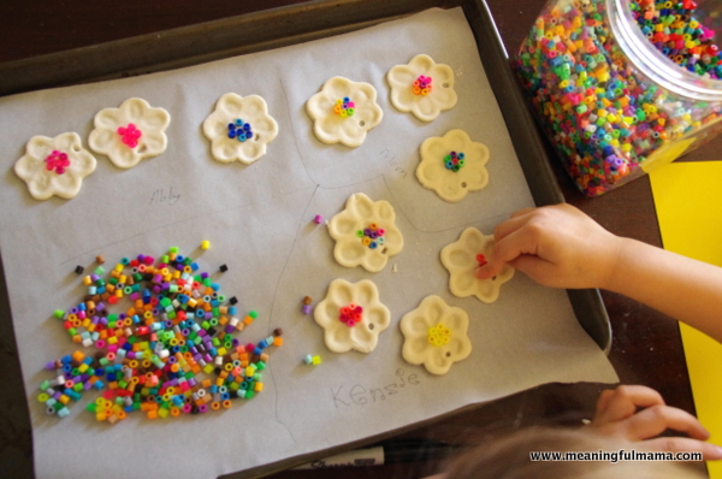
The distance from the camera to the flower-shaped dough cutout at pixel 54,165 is 40 cm.
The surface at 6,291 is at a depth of 38 cm.
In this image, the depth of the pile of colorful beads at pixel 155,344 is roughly 39 cm.
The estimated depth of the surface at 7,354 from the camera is 38 cm.
